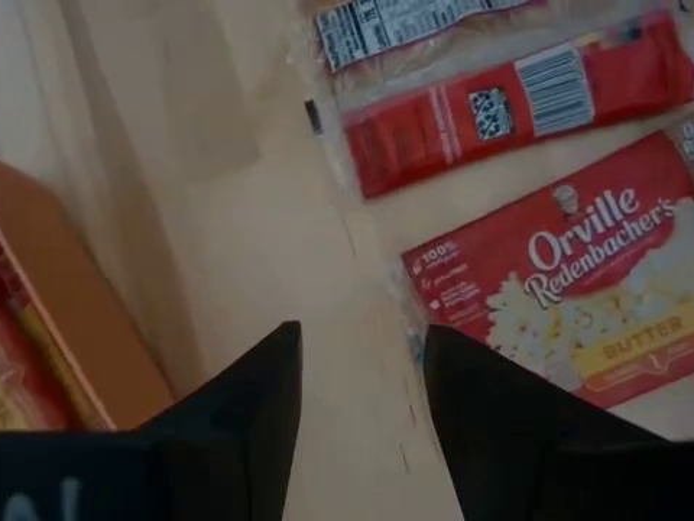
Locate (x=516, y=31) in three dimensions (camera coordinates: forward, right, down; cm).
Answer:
(22.9, 8.2, -11.0)

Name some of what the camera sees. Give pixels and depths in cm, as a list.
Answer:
- large packet (615, 290): 21.3 cm

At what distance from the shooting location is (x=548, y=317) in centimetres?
21.4

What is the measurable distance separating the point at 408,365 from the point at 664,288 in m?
0.119

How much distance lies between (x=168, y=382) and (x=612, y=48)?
275mm

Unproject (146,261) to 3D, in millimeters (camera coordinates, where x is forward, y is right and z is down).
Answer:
(250, -109, 0)

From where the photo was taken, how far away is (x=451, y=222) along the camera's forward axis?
0.233 metres

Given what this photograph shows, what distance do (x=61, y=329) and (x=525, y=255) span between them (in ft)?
0.668

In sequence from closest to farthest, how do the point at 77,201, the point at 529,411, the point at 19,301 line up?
the point at 529,411 < the point at 19,301 < the point at 77,201

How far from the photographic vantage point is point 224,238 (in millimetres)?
246

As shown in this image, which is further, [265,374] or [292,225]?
[292,225]

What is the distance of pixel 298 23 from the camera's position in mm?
243

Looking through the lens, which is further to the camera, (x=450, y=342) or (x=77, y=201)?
(x=77, y=201)

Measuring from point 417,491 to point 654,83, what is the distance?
22.3cm

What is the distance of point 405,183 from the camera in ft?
0.766

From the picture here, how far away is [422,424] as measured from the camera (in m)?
0.233

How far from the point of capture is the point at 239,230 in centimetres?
24.5

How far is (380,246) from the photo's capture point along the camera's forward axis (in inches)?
9.33
